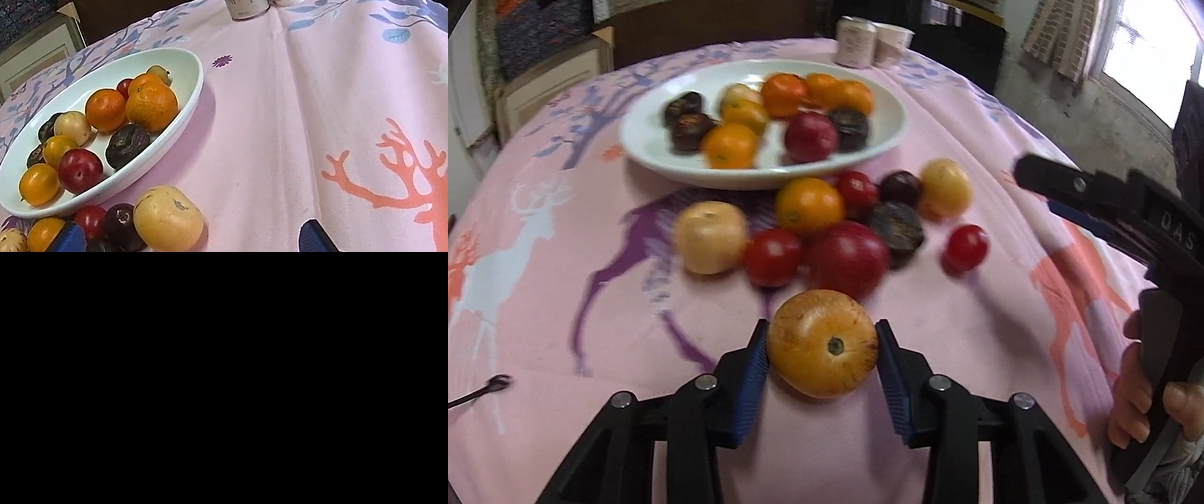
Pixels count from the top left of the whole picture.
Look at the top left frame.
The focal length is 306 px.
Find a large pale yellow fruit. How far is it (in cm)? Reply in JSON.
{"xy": [170, 219], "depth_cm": 16.5}
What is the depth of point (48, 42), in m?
1.213
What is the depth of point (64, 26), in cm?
117.1
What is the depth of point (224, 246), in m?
0.174
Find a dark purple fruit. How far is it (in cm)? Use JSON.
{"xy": [120, 225], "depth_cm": 18.8}
